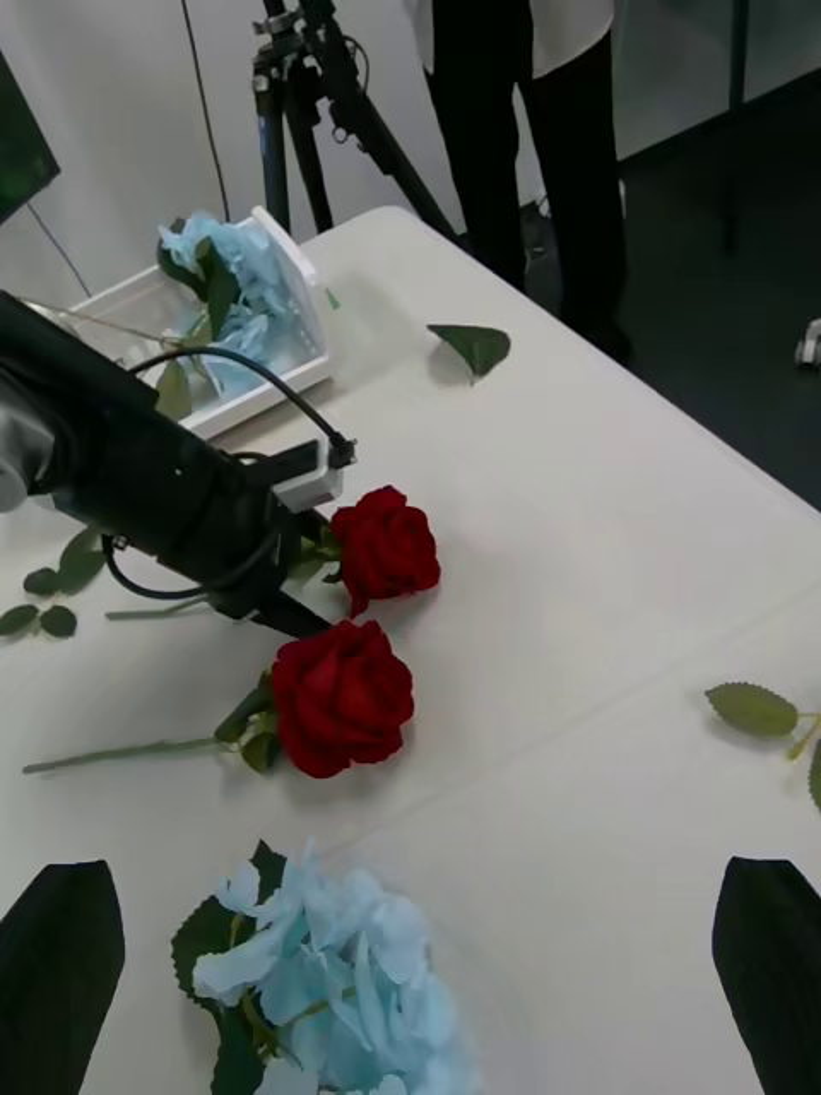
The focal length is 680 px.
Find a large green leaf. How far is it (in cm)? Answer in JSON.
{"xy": [751, 709], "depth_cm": 36.6}
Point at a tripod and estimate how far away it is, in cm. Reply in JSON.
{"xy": [300, 59], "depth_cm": 105.3}
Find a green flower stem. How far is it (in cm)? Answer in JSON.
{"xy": [192, 743], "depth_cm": 48.8}
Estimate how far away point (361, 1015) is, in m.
0.282
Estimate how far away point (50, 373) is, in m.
0.361
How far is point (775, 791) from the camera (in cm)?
35.1
